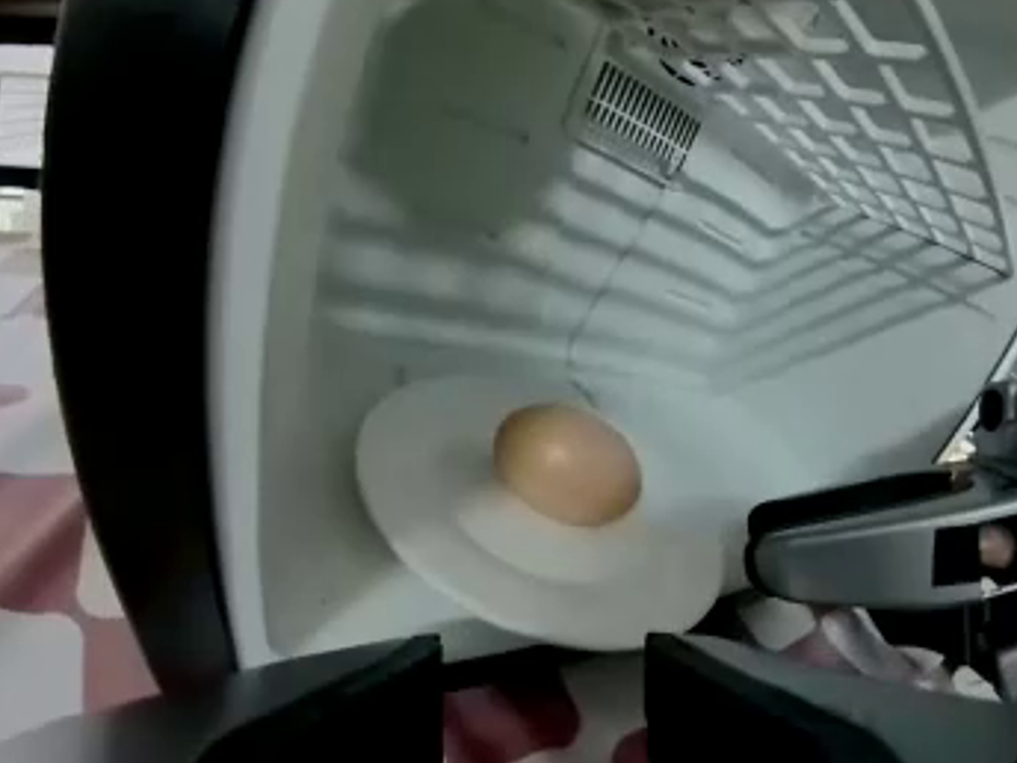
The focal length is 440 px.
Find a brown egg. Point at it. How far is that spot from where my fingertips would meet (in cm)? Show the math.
Where the fingertips would meet: at (580, 632), depth ≈ 11.0 cm
Brown egg: at (569, 465), depth ≈ 15.0 cm
Ahead = object depth - fingertip depth = 15.0 - 11.0 = 4.0 cm
Right of the fingertips ≈ -0.2 cm
Down from the fingertips ≈ -4.0 cm
Distance = √(ahead² + right² + down²) = √(4.0² + (-0.2)² + (-4.0)²) = 5.7 cm
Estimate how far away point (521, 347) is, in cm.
30.8
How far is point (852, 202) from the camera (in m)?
0.273
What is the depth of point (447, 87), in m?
0.196
